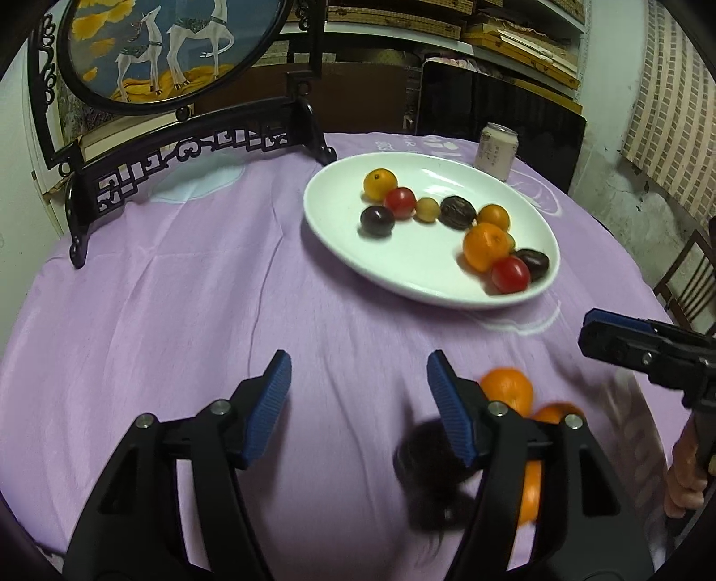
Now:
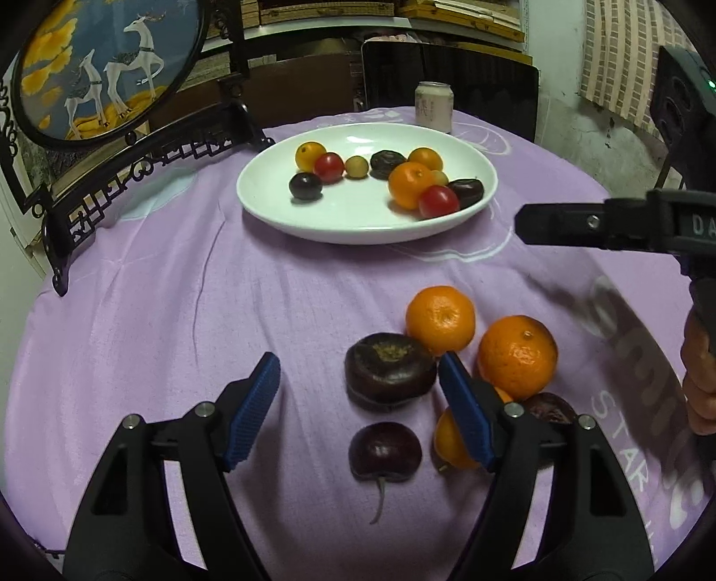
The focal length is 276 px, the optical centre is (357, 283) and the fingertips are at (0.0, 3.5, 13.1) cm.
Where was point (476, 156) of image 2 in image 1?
[541, 223]
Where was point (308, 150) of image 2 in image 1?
[382, 179]
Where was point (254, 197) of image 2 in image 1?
[321, 219]
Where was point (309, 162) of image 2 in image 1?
[380, 192]
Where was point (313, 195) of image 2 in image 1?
[384, 232]
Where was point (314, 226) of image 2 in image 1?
[387, 273]
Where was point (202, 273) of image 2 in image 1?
[258, 297]
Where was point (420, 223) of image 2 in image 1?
[495, 297]
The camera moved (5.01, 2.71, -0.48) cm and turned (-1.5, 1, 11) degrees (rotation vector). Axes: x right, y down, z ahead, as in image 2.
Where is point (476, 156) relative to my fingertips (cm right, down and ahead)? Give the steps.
In image 1: (541, 223)
Lens distortion: too large to triangulate
Depth: about 25.9 cm
Right of the camera: about 13.1 cm
Down from the camera: about -14.1 cm
From the fingertips = (right, down, depth) - fingertips = (13.1, -14.1, 25.9) - (0.0, 3.5, 13.1) = (13.1, -17.6, 12.8) cm
If I closed now, would that point be between the fingertips? no
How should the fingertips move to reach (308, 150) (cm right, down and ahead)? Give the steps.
In image 1: (382, 179)
Lens distortion: too large to triangulate
Depth: about 26.3 cm
Right of the camera: about -5.1 cm
Down from the camera: about -14.0 cm
From the fingertips = (right, down, depth) - fingertips = (-5.1, -14.0, 26.3) - (0.0, 3.5, 13.1) = (-5.1, -17.5, 13.2) cm
If I closed now, would that point be between the fingertips? no
